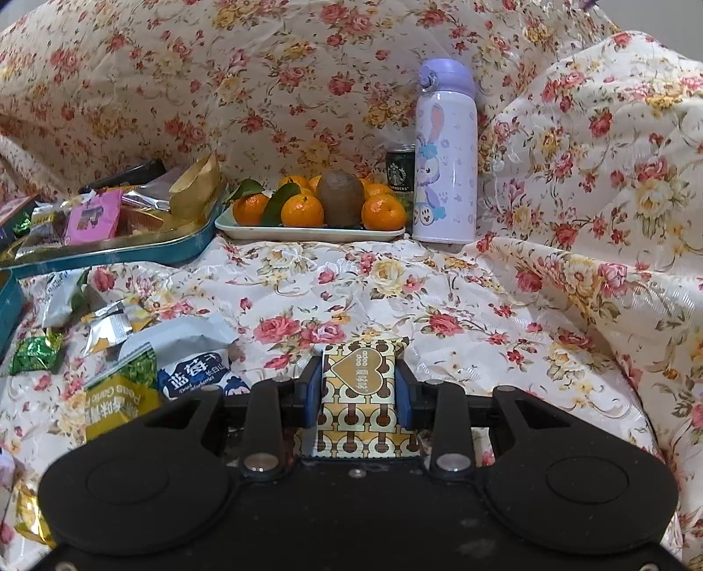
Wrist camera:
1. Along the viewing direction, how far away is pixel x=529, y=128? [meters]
0.269 meters
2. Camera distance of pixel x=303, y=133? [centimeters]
36.3 centimeters
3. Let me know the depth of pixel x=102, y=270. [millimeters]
224 millimeters
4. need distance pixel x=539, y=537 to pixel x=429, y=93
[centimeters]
33.5 centimeters
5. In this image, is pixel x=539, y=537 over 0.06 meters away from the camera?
no
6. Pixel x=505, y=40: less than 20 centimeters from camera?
no
